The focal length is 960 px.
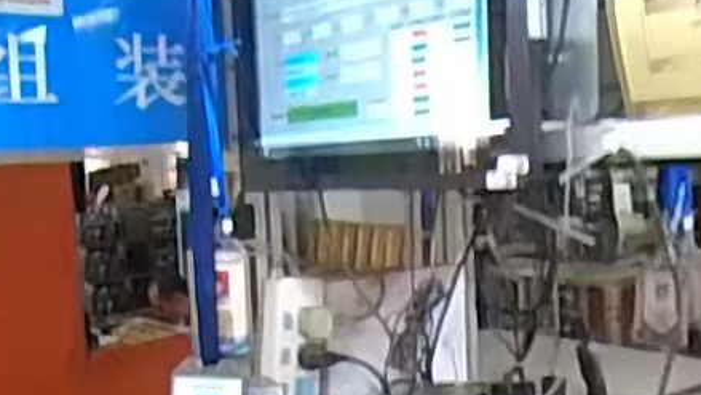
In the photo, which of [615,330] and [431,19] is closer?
[431,19]

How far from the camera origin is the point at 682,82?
2.303ft

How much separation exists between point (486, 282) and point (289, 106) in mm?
527

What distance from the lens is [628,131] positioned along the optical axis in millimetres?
740

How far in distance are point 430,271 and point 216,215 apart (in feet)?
1.513

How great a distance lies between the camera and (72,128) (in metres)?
1.024

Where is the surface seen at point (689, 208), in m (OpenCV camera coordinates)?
(0.511, 0.021, 1.552)

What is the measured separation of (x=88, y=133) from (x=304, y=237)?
76.1 centimetres

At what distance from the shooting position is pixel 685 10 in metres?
0.689

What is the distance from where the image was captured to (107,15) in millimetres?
1037

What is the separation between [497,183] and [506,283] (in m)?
0.648

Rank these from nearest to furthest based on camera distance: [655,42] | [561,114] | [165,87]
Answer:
1. [655,42]
2. [561,114]
3. [165,87]

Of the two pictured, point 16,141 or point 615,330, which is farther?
point 615,330

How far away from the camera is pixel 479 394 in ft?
3.772

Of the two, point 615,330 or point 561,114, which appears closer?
point 561,114

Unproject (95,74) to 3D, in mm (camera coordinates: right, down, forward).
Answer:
(-279, -135, 1034)

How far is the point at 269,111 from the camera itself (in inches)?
38.43

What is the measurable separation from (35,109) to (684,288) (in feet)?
3.466

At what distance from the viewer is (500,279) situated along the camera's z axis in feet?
4.535

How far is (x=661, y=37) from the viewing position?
0.703 m

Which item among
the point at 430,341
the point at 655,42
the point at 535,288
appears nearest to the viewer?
the point at 655,42

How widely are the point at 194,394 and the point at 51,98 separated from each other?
1.152 feet

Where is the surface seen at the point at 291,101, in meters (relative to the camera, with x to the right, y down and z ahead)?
(-0.059, -0.094, 0.951)
